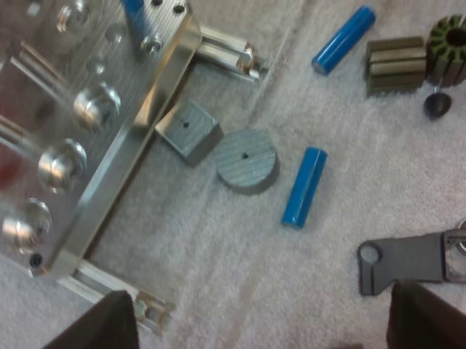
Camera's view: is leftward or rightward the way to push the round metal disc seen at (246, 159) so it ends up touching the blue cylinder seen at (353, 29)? rightward
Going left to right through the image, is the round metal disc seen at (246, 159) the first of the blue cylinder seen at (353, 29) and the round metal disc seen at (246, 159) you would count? yes
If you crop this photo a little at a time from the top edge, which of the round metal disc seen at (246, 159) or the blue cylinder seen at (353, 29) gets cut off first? the blue cylinder
